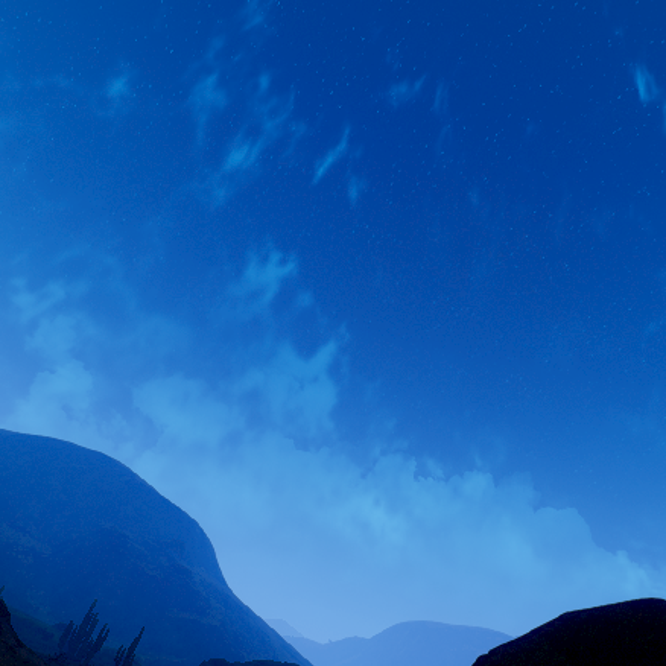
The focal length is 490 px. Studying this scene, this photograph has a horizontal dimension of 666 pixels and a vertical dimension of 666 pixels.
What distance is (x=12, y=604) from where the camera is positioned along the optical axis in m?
70.2

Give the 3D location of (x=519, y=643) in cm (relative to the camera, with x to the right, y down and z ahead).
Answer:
(231, 385, 543)

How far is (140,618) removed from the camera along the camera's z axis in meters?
77.9

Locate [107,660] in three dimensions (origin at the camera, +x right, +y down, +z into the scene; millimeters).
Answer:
(-27418, 40294, 57825)

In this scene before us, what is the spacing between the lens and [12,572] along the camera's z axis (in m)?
77.5

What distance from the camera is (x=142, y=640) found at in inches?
2898

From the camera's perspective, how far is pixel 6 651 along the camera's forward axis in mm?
18497

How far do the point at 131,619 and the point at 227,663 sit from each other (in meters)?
36.0

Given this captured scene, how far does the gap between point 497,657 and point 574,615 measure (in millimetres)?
1189

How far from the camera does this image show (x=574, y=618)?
5.57 meters

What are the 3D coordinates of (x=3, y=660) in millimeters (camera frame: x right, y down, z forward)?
(-11243, 11341, 16562)

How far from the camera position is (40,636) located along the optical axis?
57.5 meters

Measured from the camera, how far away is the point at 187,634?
77014mm

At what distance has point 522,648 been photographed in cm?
530
